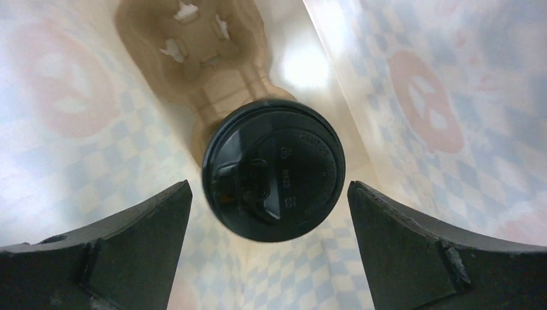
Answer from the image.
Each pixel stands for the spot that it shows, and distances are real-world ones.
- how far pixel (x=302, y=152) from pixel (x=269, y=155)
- 1.9 centimetres
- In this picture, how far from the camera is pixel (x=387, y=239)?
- 10.0 centimetres
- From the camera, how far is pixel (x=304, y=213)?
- 16.5 centimetres
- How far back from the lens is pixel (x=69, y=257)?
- 6.0 centimetres
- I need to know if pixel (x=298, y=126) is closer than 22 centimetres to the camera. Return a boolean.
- True
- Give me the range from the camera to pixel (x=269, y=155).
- 15.8 centimetres
